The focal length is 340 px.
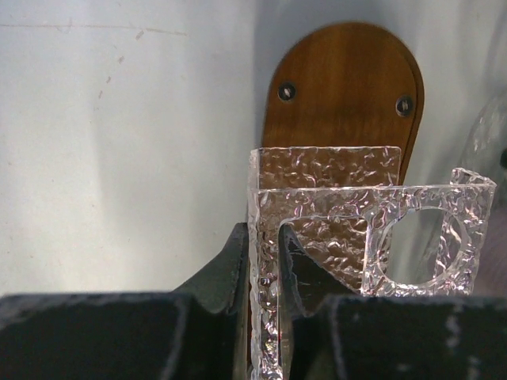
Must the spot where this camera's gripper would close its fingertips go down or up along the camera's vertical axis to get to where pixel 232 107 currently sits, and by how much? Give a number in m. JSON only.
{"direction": "up", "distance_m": 0.076}

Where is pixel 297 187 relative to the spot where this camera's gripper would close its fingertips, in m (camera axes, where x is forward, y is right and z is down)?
(0.060, 0.021, -0.021)

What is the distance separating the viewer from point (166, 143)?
240 mm

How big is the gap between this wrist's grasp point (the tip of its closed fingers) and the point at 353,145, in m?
0.10

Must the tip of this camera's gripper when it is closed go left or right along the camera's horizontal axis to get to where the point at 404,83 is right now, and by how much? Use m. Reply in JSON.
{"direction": "right", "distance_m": 0.088}

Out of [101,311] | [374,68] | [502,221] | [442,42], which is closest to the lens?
[101,311]

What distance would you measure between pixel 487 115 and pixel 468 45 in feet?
0.18

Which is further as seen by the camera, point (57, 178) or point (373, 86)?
point (57, 178)

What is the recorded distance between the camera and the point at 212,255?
272 mm

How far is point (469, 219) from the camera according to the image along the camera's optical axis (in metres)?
0.13

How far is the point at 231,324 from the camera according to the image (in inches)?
1.76

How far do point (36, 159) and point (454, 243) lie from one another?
0.26 meters

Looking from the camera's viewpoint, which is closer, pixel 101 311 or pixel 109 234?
pixel 101 311

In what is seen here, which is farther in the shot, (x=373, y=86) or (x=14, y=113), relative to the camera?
(x=14, y=113)

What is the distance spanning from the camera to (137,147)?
0.24 metres

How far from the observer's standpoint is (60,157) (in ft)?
0.79

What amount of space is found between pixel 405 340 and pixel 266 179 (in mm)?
178

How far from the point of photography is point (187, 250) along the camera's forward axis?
26.9 cm

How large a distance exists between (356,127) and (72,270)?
0.24m

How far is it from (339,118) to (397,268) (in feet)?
0.50

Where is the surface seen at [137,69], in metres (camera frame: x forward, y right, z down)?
(0.223, -0.074, -0.078)

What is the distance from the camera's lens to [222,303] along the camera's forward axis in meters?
0.07

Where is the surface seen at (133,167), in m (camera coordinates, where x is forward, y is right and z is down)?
(0.245, -0.084, -0.016)

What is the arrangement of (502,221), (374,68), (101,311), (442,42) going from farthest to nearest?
(502,221)
(442,42)
(374,68)
(101,311)

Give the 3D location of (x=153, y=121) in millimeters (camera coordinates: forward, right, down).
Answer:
(234, -67, -46)

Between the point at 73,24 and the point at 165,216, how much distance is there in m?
0.14

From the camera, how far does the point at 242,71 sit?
0.742 feet
